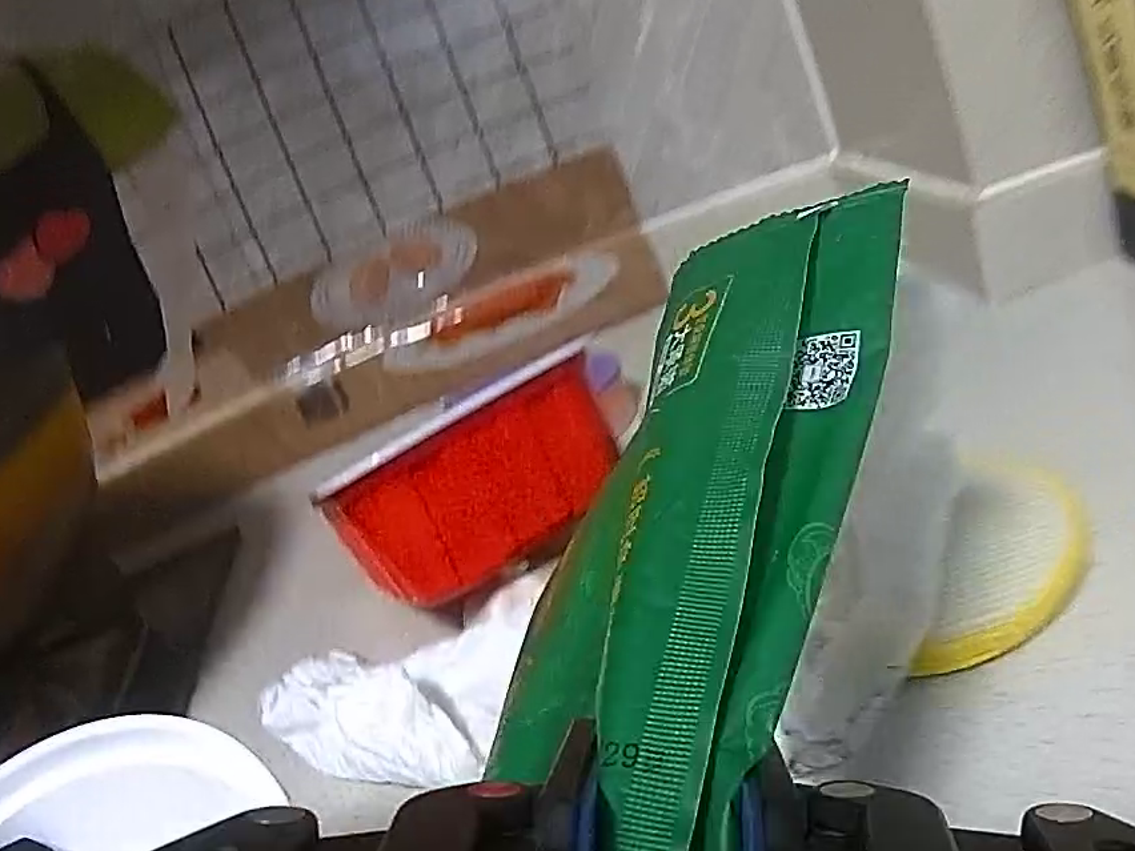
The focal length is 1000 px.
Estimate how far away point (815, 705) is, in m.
0.262
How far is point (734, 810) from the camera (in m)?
0.102
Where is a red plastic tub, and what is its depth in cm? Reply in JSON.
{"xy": [501, 474], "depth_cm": 34.4}
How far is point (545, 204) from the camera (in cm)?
63.4
